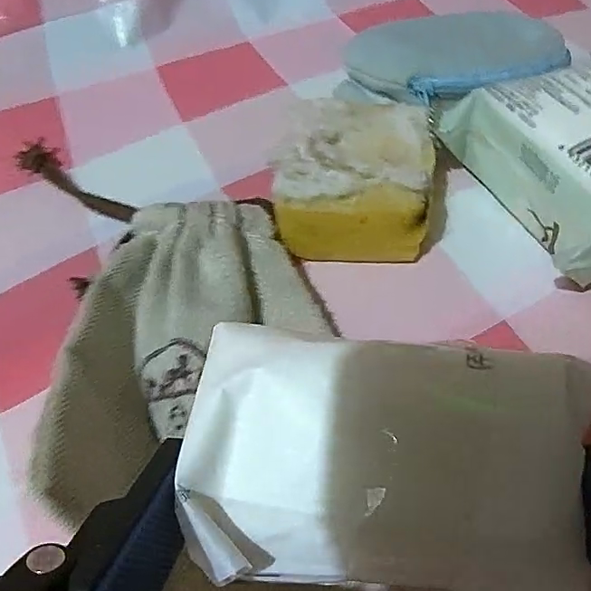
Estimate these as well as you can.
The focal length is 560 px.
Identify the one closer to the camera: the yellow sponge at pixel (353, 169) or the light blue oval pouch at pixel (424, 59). The yellow sponge is the nearer one.
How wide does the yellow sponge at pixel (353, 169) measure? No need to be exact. I'd say 5 cm.
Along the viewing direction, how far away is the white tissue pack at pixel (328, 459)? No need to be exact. Its depth is about 10 cm.
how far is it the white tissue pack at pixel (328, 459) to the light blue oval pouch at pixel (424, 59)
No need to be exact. About 18 cm, straight-line.
